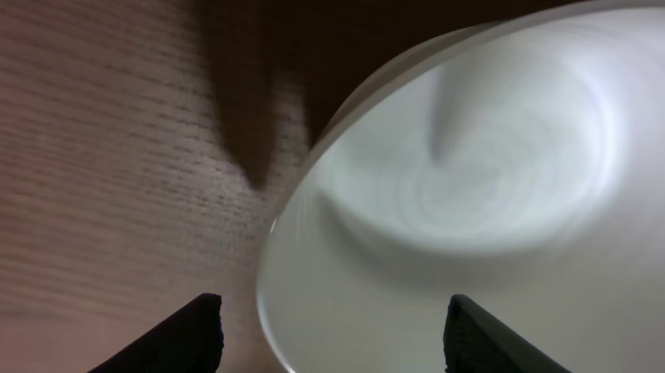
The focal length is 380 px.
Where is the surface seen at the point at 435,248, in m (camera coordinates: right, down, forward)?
(0.036, 0.022, 0.133)

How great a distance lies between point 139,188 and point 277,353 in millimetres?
66

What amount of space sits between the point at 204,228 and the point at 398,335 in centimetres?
7.6

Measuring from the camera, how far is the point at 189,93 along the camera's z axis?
102 mm

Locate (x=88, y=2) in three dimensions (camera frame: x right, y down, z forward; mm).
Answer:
(-59, -44, 88)

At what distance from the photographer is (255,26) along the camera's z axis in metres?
0.093

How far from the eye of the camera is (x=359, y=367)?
12.3cm

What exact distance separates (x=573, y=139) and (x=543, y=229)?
0.101 feet

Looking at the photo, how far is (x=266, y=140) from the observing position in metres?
0.110

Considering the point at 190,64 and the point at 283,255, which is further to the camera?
the point at 283,255

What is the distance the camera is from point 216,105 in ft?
0.340

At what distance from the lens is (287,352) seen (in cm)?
11.3

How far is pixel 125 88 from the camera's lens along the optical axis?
0.328ft

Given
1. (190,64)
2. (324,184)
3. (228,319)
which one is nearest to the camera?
(190,64)

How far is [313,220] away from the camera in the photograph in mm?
124

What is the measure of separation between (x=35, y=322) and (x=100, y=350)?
0.090 feet

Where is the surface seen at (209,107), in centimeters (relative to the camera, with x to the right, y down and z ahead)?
(-3.4, -2.2, 10.4)

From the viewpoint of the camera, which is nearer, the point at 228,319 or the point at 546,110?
the point at 546,110

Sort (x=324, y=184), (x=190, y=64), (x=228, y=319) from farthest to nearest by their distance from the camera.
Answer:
1. (x=228, y=319)
2. (x=324, y=184)
3. (x=190, y=64)

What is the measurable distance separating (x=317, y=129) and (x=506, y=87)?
0.052 m

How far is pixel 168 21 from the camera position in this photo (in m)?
0.092

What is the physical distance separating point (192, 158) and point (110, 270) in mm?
59

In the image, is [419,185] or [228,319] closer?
[419,185]
